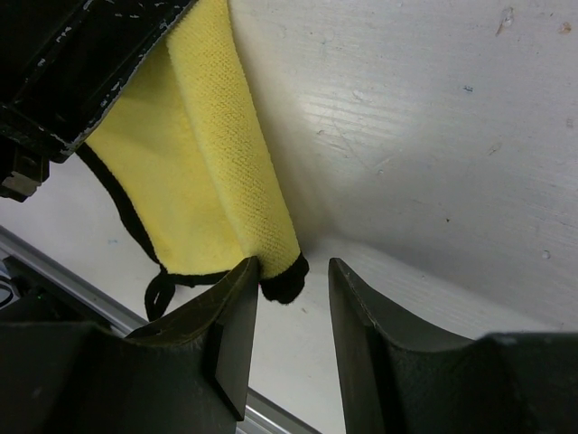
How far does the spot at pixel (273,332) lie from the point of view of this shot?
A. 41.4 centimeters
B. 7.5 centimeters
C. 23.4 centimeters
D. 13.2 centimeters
C
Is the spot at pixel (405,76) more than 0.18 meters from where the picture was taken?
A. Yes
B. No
B
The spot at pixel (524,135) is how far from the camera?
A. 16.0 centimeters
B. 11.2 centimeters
B
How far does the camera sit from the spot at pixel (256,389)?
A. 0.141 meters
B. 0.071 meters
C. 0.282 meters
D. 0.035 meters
C
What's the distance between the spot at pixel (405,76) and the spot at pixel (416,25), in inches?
0.6 inches
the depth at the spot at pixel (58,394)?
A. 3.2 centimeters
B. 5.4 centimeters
A
